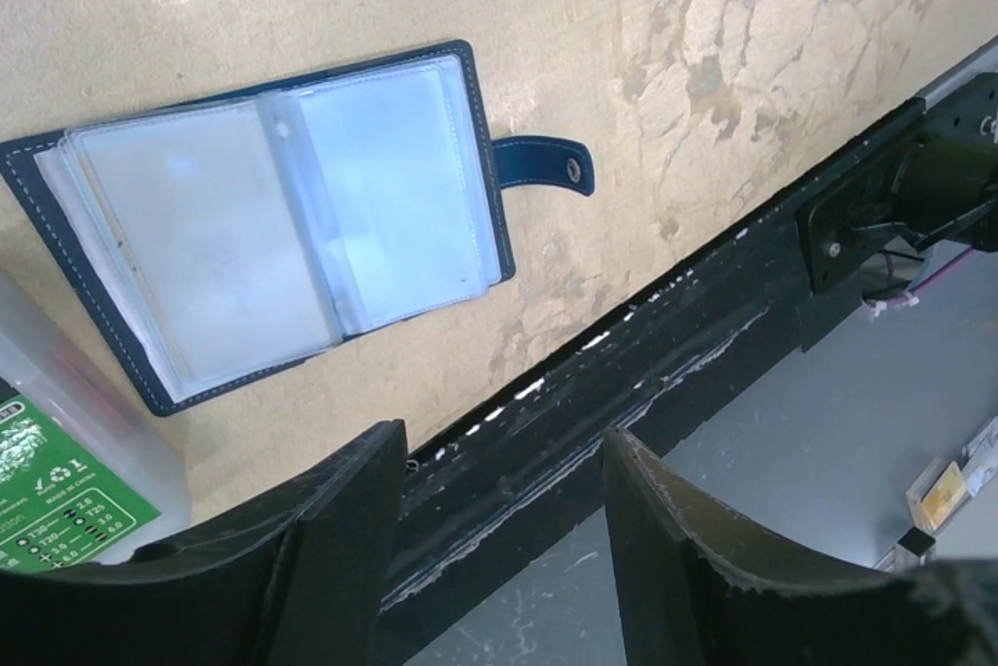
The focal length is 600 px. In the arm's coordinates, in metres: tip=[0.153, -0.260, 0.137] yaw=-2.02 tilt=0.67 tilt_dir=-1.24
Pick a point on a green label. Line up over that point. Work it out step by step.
Green label: at (38, 507)
Going straight down, the gripper lands at: (368, 299)
Offset right in the image ≈ -0.115 m
Offset up in the image ≈ -0.039 m
Image right, in the arm's axes = (cos(yaw), sin(yaw)) = (cos(-2.02), sin(-2.02)) = (-0.434, -0.901)
Image up, in the arm's axes = (-sin(yaw), cos(yaw)) = (0.901, -0.434)
Move = offset right · image right + offset up · image up = -0.115 · (-0.434, -0.901) + (-0.039) · (0.901, -0.434) = (0.015, 0.121) m
Target = tip + move = (0.153, -0.260) + (0.015, 0.121) = (0.168, -0.139) m
Distance to move = √(0.015² + 0.121²) = 0.122 m
Lined up to begin with (within 0.02 m)? 0.122 ≥ 0.02, so no
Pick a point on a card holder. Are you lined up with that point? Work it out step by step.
Card holder: at (269, 215)
Going straight down, the gripper lands at: (368, 299)
Offset right in the image ≈ -0.033 m
Offset up in the image ≈ 0.035 m
Image right, in the arm's axes = (cos(yaw), sin(yaw)) = (cos(-2.02), sin(-2.02)) = (-0.434, -0.901)
Image up, in the arm's axes = (-sin(yaw), cos(yaw)) = (0.901, -0.434)
Move = offset right · image right + offset up · image up = -0.033 · (-0.434, -0.901) + 0.035 · (0.901, -0.434) = (0.046, 0.015) m
Target = tip + move = (0.153, -0.260) + (0.046, 0.015) = (0.199, -0.245) m
Distance to move = √(0.046² + 0.015²) = 0.048 m
Lined up (within 0.02 m)? 0.048 ≥ 0.02, so no
